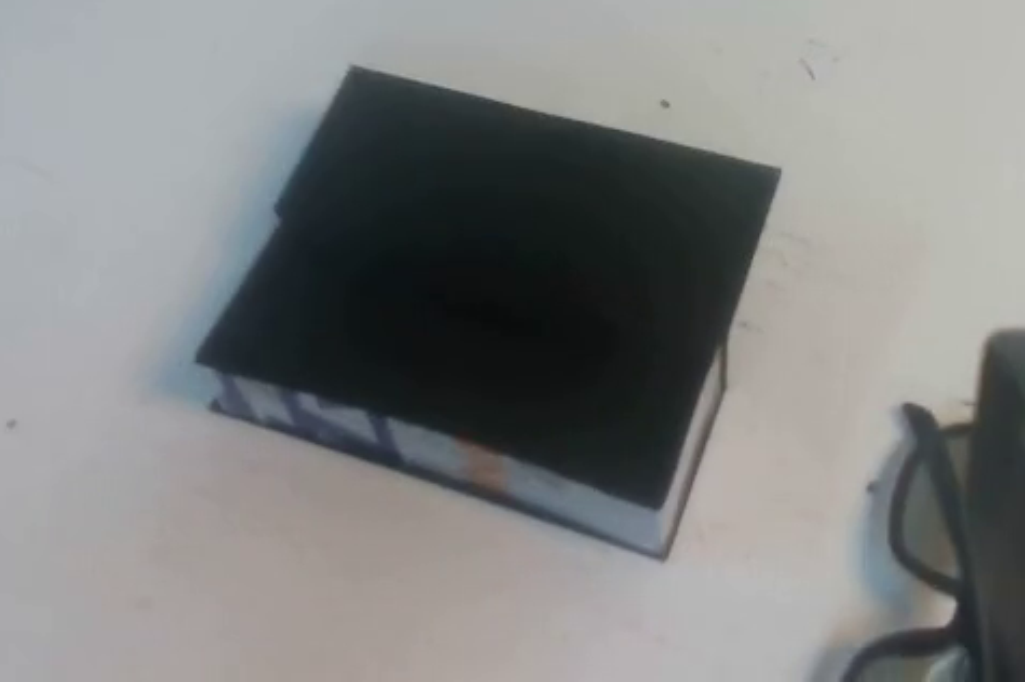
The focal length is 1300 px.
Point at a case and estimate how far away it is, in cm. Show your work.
Location: (499, 283)
Endpoints: (274, 216), (726, 367)
Span in the image = √((726 − 274)² + (367 − 216)²) = 477 px
Actual span ≈ 16.6 cm
Depth = focal length × actual span / span in the image = 1300 × 16.6 / 477 = 45.2 cm
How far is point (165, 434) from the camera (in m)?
0.459
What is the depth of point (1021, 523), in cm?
10.5
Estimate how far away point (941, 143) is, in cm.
49.3
